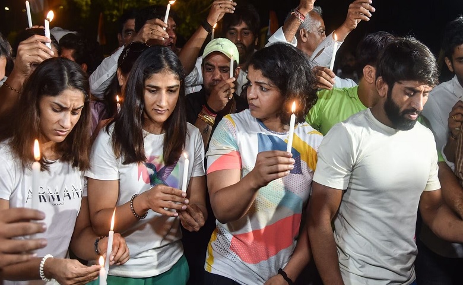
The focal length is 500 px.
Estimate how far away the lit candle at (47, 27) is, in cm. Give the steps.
Edge pixels: (49, 10), (47, 46)
Real size ≈ 18.0 cm
Apparent size = √((49 - 47)² + (46 - 10)²) = 36 px
Depth = focal length × real size / apparent size = 500 × 18.0 / 36 = 250.0 cm
